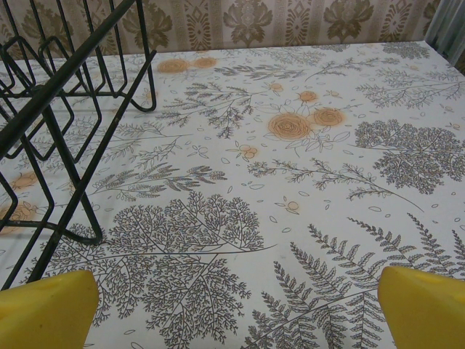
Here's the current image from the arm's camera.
> where's the dish rack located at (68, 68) from the tool tip, lateral vertical and depth
Left 6.9 cm, then up 6.2 cm, then forward 5.3 cm.
